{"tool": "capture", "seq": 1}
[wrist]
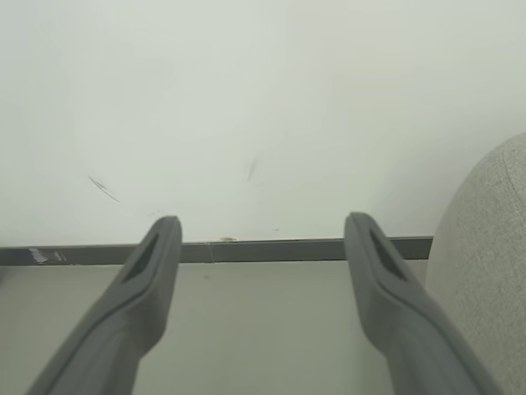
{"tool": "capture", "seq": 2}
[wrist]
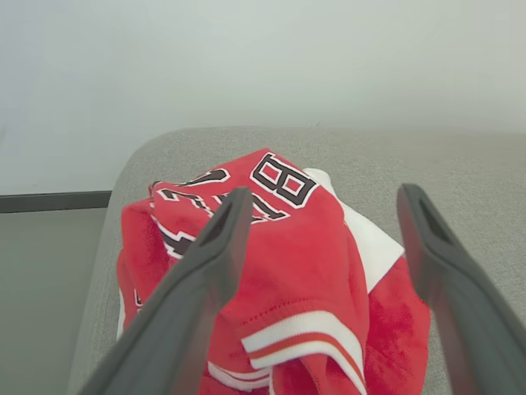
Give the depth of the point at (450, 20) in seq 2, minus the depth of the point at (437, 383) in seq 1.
49.6 centimetres
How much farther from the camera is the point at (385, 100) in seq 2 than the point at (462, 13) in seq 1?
22.6 centimetres
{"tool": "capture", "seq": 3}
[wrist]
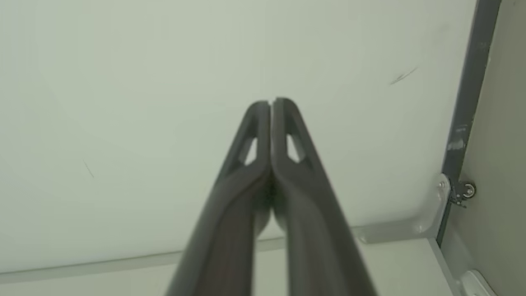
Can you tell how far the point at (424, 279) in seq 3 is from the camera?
93.6 centimetres
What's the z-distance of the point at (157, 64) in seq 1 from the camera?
53.0 centimetres
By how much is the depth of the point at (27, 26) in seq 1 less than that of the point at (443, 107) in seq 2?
16.5 centimetres
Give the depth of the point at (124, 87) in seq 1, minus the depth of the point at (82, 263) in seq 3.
-48.1 centimetres
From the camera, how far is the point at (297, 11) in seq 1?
47.1 centimetres
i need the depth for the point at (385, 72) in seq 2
63.7 centimetres
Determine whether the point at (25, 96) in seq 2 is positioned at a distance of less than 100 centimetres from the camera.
Yes
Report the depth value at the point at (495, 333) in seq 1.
23.7 centimetres
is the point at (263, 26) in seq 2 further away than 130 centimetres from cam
No
